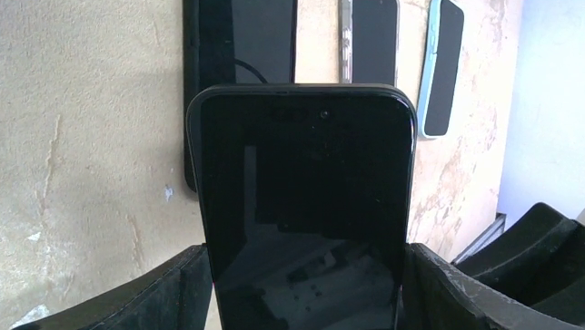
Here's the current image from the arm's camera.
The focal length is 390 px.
Relative to the camera, the black phone seen at <302, 192> sits at a depth of 129 mm.
Relative to the camera, pixel <362, 183> sits at a depth of 126 mm.
Relative to the camera, pixel <455, 143> sits at a depth of 528 mm.
